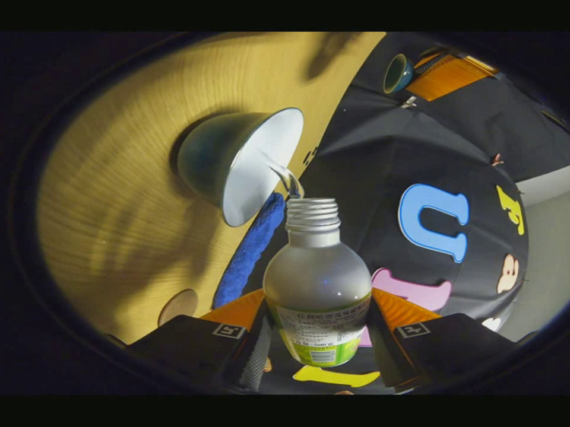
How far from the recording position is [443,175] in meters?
0.461

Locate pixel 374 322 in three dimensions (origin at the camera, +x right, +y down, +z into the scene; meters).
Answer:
(0.050, 0.071, 0.087)

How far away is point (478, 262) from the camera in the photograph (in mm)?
383

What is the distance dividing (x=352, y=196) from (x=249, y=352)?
0.497 metres

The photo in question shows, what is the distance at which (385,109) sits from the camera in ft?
1.670

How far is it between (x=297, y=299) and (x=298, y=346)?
48mm

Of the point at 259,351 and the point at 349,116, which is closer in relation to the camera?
the point at 259,351

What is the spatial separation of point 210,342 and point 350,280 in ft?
0.253

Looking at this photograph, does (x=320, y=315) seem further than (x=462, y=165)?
No

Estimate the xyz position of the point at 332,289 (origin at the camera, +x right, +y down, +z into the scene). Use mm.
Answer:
(22, 42, 87)

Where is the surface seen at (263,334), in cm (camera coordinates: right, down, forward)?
(-1.4, 7.4, 8.8)

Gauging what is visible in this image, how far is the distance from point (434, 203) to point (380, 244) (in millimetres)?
231

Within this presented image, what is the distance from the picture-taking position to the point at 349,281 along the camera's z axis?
9.0 cm

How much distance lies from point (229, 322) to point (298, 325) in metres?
0.038

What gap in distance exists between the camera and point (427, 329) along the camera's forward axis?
0.181 ft

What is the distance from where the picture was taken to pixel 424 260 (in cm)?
44.5

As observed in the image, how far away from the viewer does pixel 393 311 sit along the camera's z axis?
3.28 inches

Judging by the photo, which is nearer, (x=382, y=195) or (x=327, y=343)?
(x=327, y=343)

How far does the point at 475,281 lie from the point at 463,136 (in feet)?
2.030

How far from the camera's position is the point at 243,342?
0.068m

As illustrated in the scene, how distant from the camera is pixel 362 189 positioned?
0.498 metres
